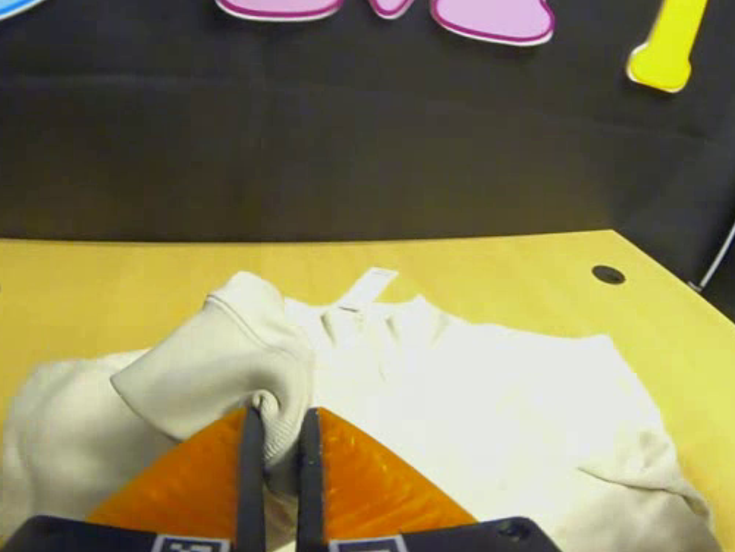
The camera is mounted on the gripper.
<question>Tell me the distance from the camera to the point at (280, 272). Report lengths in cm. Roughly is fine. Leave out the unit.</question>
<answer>55</answer>
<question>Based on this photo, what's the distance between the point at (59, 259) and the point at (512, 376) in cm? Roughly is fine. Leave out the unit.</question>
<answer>53</answer>
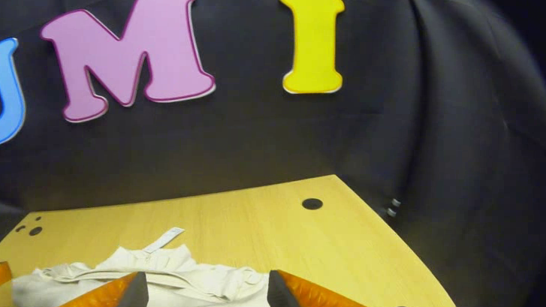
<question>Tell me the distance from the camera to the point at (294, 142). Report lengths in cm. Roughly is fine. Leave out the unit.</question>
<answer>60</answer>
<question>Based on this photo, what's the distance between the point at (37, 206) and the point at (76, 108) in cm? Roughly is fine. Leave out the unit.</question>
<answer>46</answer>
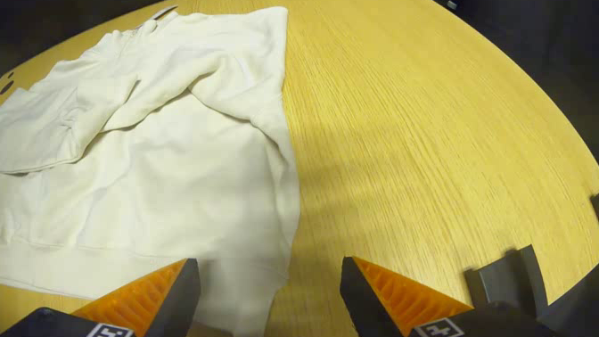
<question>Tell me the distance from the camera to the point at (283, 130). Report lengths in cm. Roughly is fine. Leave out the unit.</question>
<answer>24</answer>
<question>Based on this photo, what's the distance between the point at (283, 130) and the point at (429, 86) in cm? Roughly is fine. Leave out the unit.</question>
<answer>16</answer>
